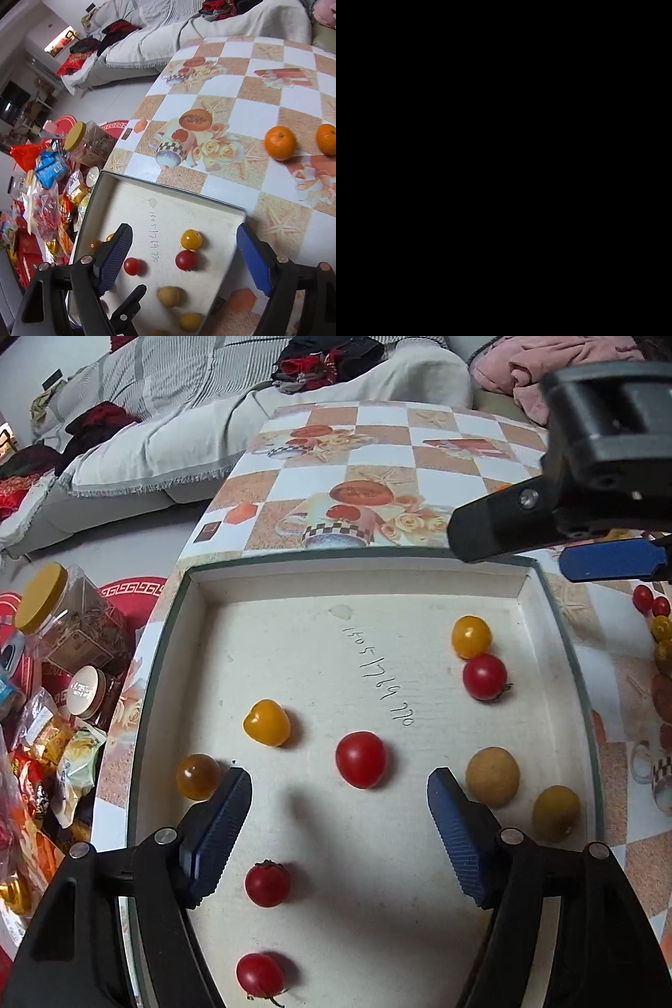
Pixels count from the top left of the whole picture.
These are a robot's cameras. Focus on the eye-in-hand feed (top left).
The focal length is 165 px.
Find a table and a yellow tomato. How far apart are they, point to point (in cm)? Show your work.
Table: at (282, 172), depth ~ 16.4 cm
Yellow tomato: at (191, 239), depth ~ 16.0 cm
Offset across the image ~ 12.5 cm
Depth offset = 16.4 - 16.0 = 0.4 cm
Straight-line distance = sqrt(offset across the image**2 + depth offset**2) = sqrt(12.5**2 + 0.4**2) = 12.5 cm
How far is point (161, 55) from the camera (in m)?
0.775
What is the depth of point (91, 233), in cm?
22.7
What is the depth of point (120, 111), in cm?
133.3
